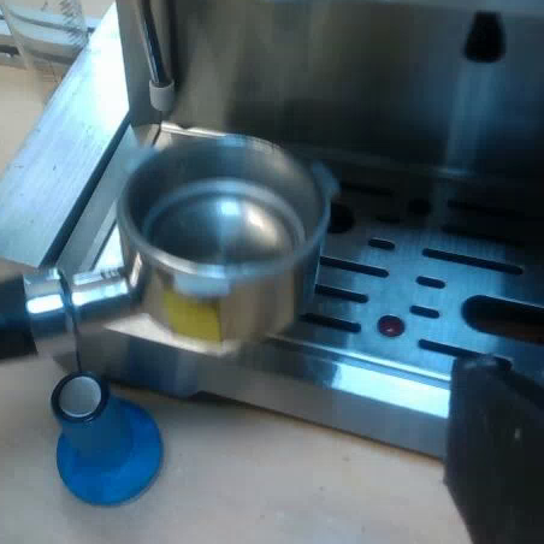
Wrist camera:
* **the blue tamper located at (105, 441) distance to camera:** 314 millimetres
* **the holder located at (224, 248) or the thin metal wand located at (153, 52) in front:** The holder
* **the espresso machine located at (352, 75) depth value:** 341 millimetres
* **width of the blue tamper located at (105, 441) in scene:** 48 millimetres
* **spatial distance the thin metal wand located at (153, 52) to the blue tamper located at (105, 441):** 184 millimetres
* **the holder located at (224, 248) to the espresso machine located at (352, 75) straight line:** 148 millimetres
